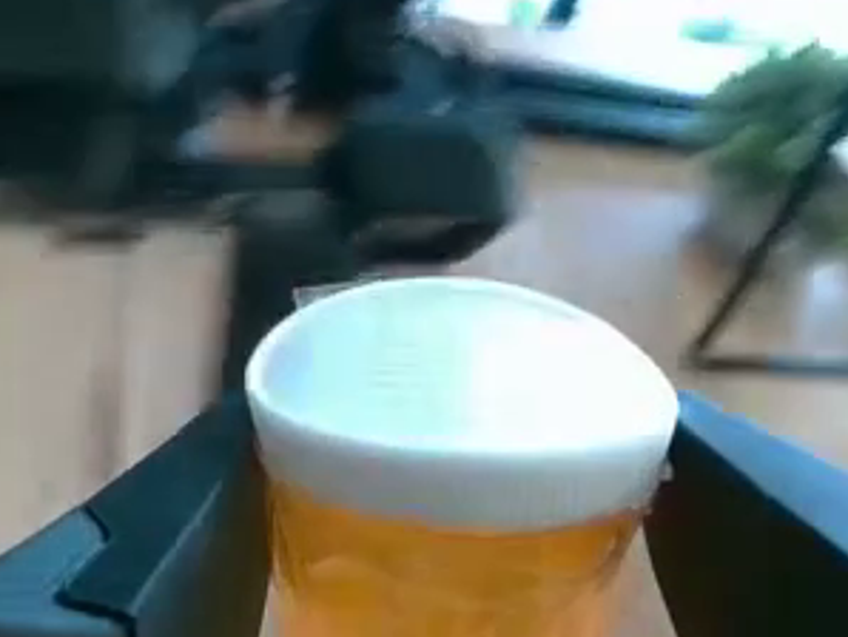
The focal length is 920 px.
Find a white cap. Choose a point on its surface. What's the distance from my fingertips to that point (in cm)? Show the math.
Where the fingertips would meet: pixel (464, 422), depth ≈ 10.9 cm
White cap: pixel (462, 408), depth ≈ 8.9 cm
Ahead = object depth - fingertip depth = 8.9 - 10.9 = -2.0 cm
Right of the fingertips ≈ -0.2 cm
Down from the fingertips ≈ -0.5 cm
Straight-line distance = √(ahead² + right² + down²) = √((-2.0)² + (-0.2)² + (-0.5)²) = 2.1 cm
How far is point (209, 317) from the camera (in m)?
0.433
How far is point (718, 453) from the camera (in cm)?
8.4
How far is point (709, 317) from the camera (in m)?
0.524
